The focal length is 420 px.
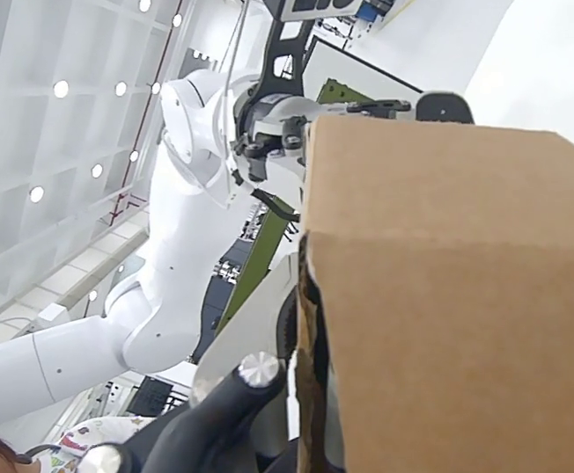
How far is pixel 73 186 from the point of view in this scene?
574.0cm

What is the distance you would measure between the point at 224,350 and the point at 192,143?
305 mm

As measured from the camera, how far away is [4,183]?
4.75 meters

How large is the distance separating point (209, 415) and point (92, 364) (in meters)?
0.49

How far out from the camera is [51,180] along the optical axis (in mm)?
5361

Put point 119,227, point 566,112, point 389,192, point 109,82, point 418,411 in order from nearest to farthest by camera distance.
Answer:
1. point 418,411
2. point 389,192
3. point 566,112
4. point 109,82
5. point 119,227

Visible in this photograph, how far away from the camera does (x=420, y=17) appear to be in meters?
2.67

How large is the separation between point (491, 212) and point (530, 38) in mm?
433

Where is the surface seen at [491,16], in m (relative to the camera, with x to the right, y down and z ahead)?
(0.863, -0.948, 1.676)

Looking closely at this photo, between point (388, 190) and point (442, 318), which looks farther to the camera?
point (388, 190)

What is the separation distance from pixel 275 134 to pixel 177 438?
222 millimetres

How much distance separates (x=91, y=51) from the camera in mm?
5045

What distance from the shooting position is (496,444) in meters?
0.06

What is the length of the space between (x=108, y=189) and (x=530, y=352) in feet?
22.48

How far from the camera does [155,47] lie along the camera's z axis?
19.434 feet

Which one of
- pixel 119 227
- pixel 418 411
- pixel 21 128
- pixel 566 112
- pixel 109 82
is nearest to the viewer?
pixel 418 411

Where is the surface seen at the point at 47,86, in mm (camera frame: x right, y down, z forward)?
(-2617, -1650, 4710)

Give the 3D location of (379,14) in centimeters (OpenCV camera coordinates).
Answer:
(84.6, -207.3, 377.4)

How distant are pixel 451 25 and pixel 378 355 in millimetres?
2442

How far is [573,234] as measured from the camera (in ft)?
0.23

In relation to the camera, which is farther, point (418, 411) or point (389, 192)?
point (389, 192)

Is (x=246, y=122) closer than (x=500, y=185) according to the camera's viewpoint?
No

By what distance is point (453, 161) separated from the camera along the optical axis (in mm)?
102
